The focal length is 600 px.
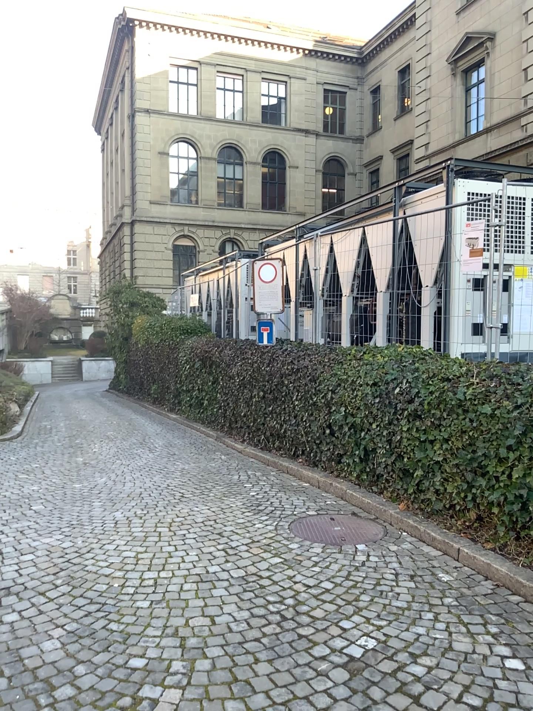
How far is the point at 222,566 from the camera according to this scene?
381 centimetres

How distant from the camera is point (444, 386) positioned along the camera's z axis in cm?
455

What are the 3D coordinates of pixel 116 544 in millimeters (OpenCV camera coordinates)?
(-1040, 1374, 4160)

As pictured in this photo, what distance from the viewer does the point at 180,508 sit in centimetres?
493

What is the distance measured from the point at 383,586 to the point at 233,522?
1.47 m

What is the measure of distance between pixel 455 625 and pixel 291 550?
1.29 m

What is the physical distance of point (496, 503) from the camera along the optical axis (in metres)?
3.92

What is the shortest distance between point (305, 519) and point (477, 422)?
1528mm

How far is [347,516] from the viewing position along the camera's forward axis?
478 cm

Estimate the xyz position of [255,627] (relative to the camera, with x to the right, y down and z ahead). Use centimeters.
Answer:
(-5, 144, 306)

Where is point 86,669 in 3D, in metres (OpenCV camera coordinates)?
(-0.81, 1.46, 2.70)

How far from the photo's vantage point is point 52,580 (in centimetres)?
359

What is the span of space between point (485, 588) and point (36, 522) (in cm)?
321

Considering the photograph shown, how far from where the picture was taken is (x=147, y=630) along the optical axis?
3035 millimetres

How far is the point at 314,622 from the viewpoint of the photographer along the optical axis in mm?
3113

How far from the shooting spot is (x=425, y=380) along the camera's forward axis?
15.7 feet
